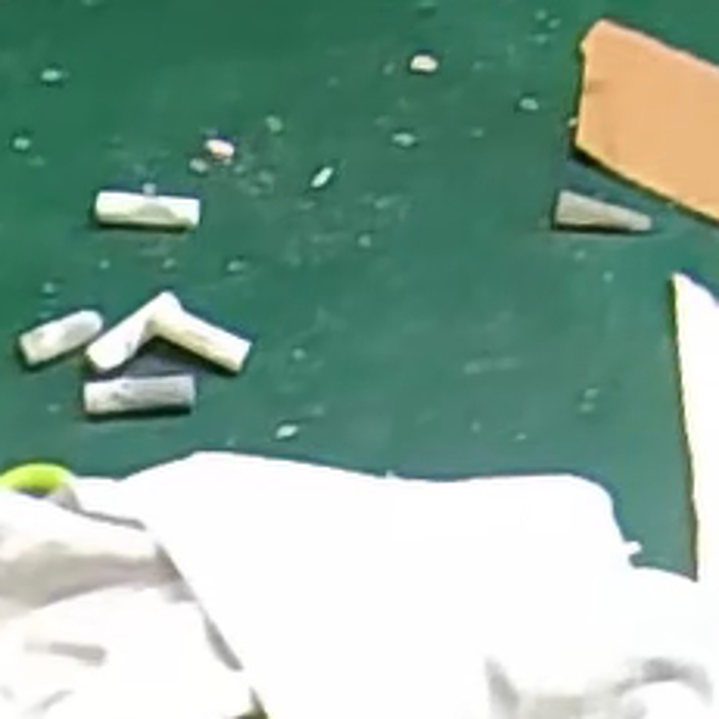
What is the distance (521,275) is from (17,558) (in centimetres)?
13.7

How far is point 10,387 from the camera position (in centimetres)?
38.8

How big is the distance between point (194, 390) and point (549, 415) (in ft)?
0.241

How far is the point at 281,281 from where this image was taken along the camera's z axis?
1.315 ft

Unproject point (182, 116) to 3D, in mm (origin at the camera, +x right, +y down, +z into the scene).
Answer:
(-42, -57, 428)

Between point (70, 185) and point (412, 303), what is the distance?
8.5 cm

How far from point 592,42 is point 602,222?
0.170 feet

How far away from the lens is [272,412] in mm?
386

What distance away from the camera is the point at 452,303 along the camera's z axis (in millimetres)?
399

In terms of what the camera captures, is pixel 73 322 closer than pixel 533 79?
Yes

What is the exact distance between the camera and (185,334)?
38.7cm

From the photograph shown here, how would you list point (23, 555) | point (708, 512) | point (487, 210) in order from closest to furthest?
point (23, 555) < point (708, 512) < point (487, 210)

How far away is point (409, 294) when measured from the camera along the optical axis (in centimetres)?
40.0

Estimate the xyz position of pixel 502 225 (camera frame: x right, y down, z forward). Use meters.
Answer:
(0.032, -0.030, 0.409)

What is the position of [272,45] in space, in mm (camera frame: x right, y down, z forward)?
(-21, -76, 442)

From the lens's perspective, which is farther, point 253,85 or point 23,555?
point 253,85

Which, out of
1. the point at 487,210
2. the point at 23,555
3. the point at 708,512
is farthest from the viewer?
the point at 487,210

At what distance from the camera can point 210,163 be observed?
0.418 meters

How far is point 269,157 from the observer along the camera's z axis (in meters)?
0.419

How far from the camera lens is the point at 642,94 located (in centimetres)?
42.8

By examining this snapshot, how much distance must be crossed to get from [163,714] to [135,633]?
0.024 meters

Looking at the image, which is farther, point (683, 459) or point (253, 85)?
point (253, 85)
